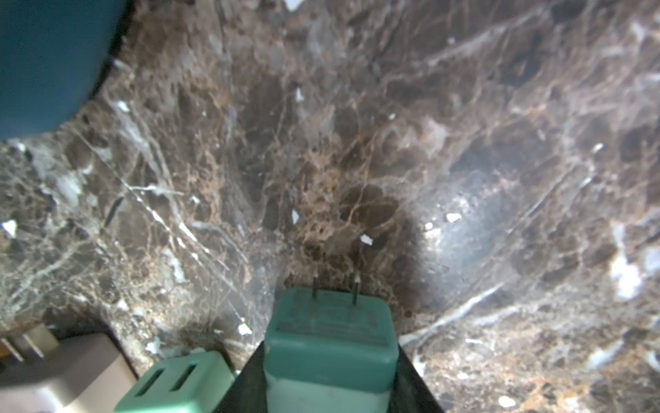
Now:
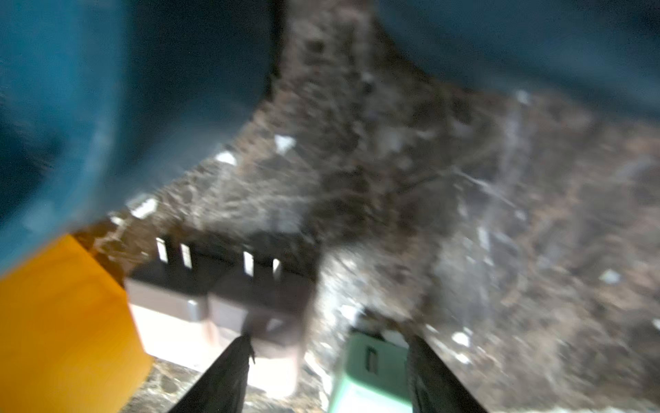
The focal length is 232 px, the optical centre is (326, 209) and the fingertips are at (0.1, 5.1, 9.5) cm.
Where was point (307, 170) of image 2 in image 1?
[40, 240]
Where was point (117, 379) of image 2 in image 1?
out of view
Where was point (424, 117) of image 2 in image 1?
[77, 157]
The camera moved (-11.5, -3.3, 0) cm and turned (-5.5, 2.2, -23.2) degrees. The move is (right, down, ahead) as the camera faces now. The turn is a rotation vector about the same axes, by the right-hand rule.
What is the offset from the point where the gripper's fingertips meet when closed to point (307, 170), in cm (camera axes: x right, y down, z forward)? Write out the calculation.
Match in image 1: (40, 240)
Lens distortion: small
Corrected for the turn = (40, 240) rotated by (5.5, -2.2, 23.2) degrees = (28, 95)
Parallax in x = 28 - 307 = -279 px
Pixels from centre = 28 - 326 = -298 px
Depth = (focal length * move right - pixels from centre * move ahead) / parallax = (232 * (-11.5) - (-298) * 0) / (-279) = (-2668 - 0) / (-279) = -2668 / (-279) = 9.6 cm
Right of the camera = (x - centre x) * depth / focal length = (307 - 326) * 9.6 / 232 = -0.8 cm
Down from the camera = (y - centre y) * depth / focal length = (170 - 209) * 9.6 / 232 = -1.6 cm
Offset = (right, down, depth) - fingertips = (-0.8, -1.6, 9.6) - (0.1, 5.1, 9.5) = (-0.9, -6.7, 0.1) cm
Between the fingers? no
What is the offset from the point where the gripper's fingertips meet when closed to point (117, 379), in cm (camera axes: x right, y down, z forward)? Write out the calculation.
Match in image 1: out of view, so can't triangulate
Estimated depth ≈ 11.6 cm
Right of the camera ≈ -10.5 cm
Down from the camera ≈ 7.9 cm
Offset = (right, down, depth) - fingertips = (-10.5, 7.9, 11.6) - (0.1, 5.1, 9.5) = (-10.6, 2.8, 2.1) cm
Between the fingers? no
